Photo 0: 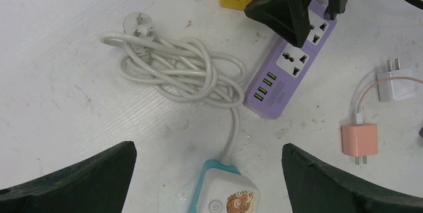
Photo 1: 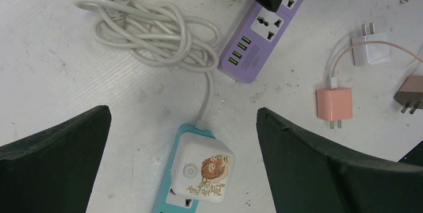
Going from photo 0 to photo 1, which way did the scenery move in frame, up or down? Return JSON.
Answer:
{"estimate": "up"}
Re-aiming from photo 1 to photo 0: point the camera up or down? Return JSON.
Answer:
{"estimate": "up"}
